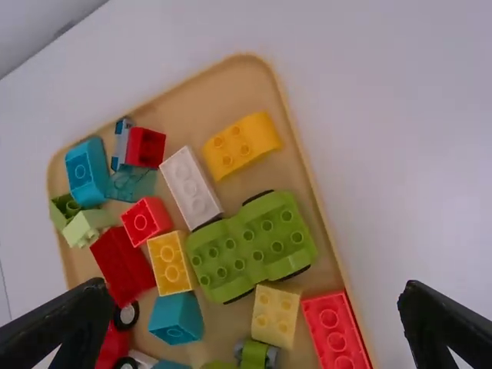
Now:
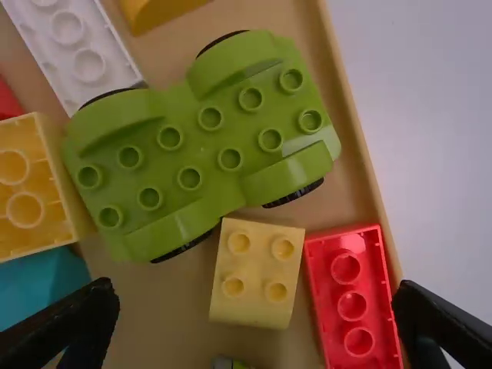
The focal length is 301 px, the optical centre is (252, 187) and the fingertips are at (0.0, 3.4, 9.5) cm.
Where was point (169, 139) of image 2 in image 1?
[229, 245]
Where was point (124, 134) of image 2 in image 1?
[210, 242]
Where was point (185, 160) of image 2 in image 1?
[236, 255]
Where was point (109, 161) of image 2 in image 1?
[204, 253]
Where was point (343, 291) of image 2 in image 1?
[329, 332]
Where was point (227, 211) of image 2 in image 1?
[258, 281]
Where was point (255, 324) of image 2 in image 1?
[273, 343]
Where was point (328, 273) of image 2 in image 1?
[318, 320]
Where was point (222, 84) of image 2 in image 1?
[253, 219]
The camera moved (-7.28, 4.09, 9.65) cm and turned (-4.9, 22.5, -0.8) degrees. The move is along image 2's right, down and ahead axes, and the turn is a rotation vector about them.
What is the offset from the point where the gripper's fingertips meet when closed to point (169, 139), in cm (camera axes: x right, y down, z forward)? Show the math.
In image 1: (229, 245)
Lens distortion: small
With the camera's turn undone = (229, 245) rotated by (4.9, -22.5, 0.8) degrees = (100, 222)
Parallax in y = 222 − 139 = 83 px
Pixels from centre = 222 − 187 = 35 px
Depth = (focal length × move down − pixels from centre × move ahead) ÷ parallax = (301 × 4.09 − 35 × 9.65) ÷ 83 = (1231.09 − 337.75) ÷ 83 = 893.34 ÷ 83 = 10.8 cm
Right of the camera = (x − centre x) × depth ÷ focal length = (169 − 252) × 10.8 ÷ 301 = -3.0 cm
Down from the camera = (y − centre y) × depth ÷ focal length = (139 − 187) × 10.8 ÷ 301 = -1.7 cm
Offset = (right, down, depth) − fingertips = (-3.0, -1.7, 10.8) − (0.0, 3.4, 9.5) = (-3.0, -5.1, 1.3) cm
If I closed now, would that point be between the fingertips? no
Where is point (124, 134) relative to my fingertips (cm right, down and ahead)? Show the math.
In image 1: (210, 242)
Lens distortion: small
With the camera's turn undone = (210, 242) rotated by (4.9, -22.5, 0.8) degrees = (76, 220)
Parallax in y = 220 − 134 = 86 px
Pixels from centre = 220 − 187 = 33 px
Depth = (focal length × move down − pixels from centre × move ahead) ÷ parallax = (301 × 4.09 − 33 × 9.65) ÷ 86 = (1231.09 − 318.45) ÷ 86 = 912.64 ÷ 86 = 10.6 cm
Right of the camera = (x − centre x) × depth ÷ focal length = (124 − 252) × 10.6 ÷ 301 = -4.5 cm
Down from the camera = (y − centre y) × depth ÷ focal length = (134 − 187) × 10.6 ÷ 301 = -1.9 cm
Offset = (right, down, depth) − fingertips = (-4.5, -1.9, 10.6) − (0.0, 3.4, 9.5) = (-4.5, -5.3, 1.1) cm
If I closed now, would that point be between the fingertips? no
